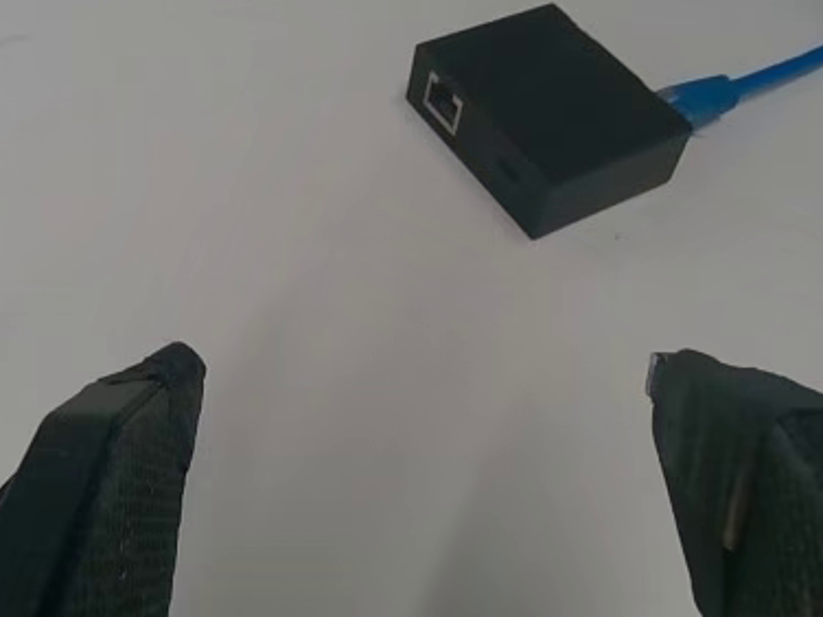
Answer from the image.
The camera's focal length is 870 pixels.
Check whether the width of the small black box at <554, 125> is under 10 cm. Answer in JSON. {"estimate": true}
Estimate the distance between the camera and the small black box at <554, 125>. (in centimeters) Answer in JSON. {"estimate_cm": 20.1}
